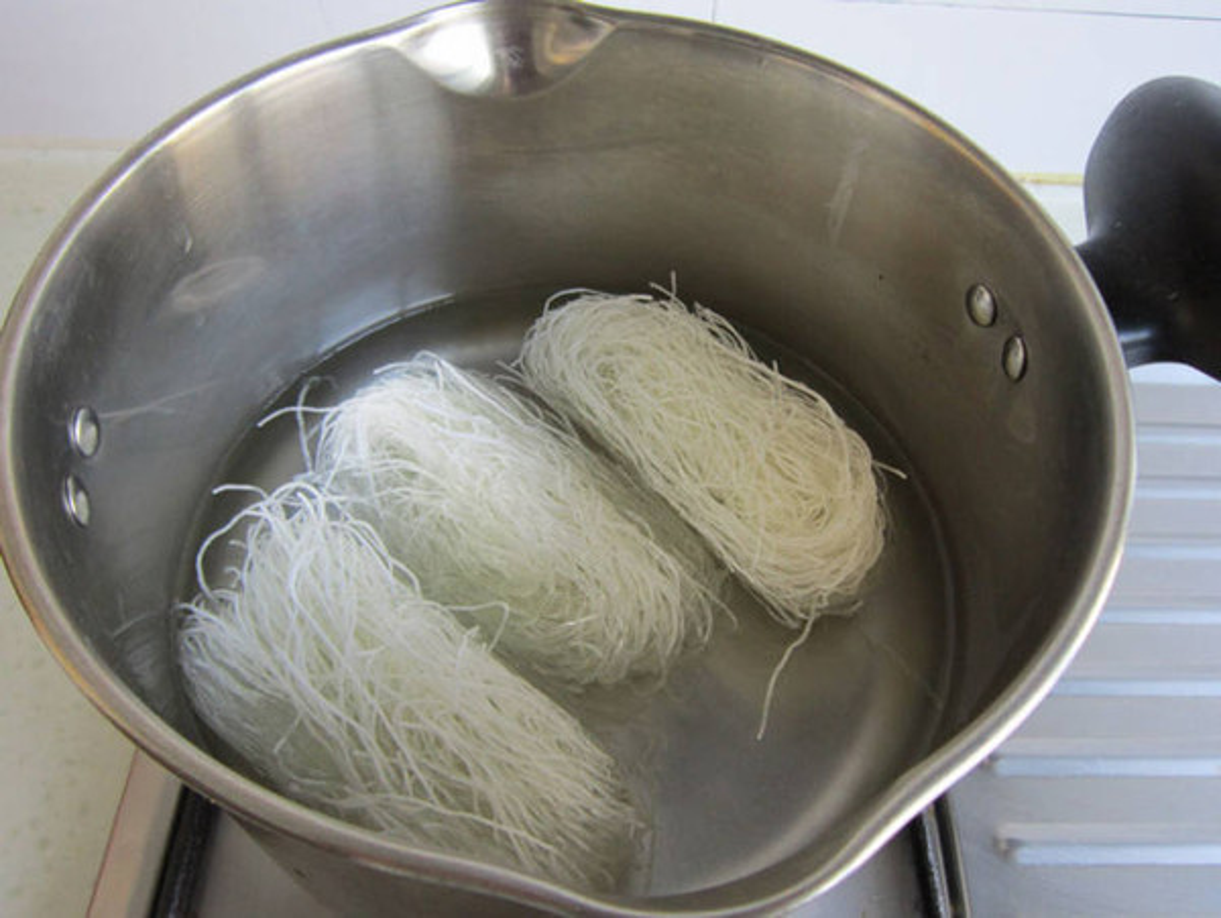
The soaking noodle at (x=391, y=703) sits 29.3 cm from the camera.
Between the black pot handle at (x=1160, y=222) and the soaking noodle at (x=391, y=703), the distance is 17.8 cm.
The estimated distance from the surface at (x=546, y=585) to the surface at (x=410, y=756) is 5.2 cm.
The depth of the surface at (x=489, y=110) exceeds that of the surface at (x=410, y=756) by 5.4 cm.
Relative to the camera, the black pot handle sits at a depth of 29.1 cm.
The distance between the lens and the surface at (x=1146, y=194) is 29.4 cm.
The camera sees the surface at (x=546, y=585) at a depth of 31.9 cm.
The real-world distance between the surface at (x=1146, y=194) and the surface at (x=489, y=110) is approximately 14.2 cm.
